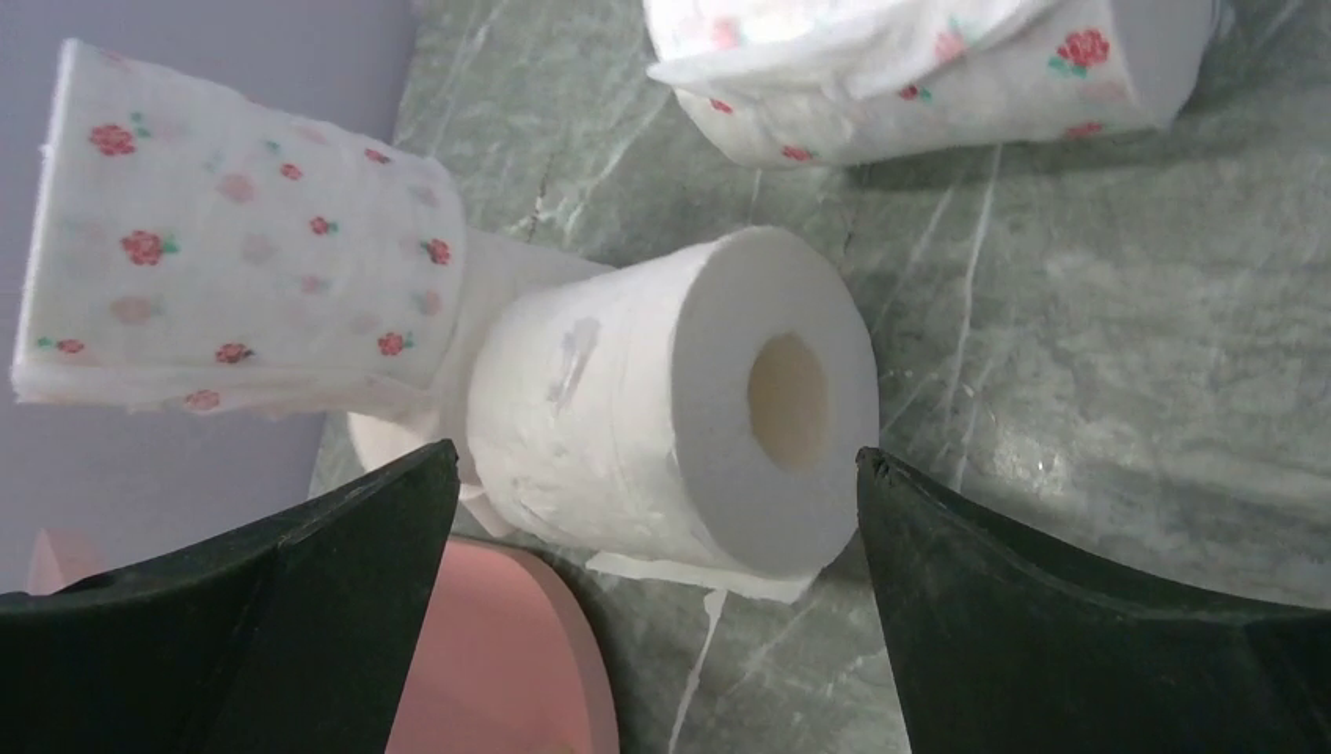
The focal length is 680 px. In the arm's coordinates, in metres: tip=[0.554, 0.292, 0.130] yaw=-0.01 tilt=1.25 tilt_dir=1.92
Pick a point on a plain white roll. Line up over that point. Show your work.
Plain white roll: at (672, 401)
Going straight down, the gripper lands at: (907, 482)
Gap right in the picture ≈ -0.006 m
Gap up in the picture ≈ 0.015 m
Picture right, in the arm's axes = (cos(yaw), sin(yaw)) = (cos(-0.01), sin(-0.01)) = (1.000, -0.010)
Picture up, in the arm's axes = (-sin(yaw), cos(yaw)) = (0.010, 1.000)
Move = gap right × picture right + gap up × picture up = -0.006 × (1.000, -0.010) + 0.015 × (0.010, 1.000) = (-0.006, 0.015) m
Target = tip + move = (0.554, 0.292) + (-0.006, 0.015) = (0.548, 0.307) m
Distance to move = √((-0.006)² + 0.015²) = 0.016 m
Lined up already (within 0.02 m)? 0.016 < 0.02, so yes
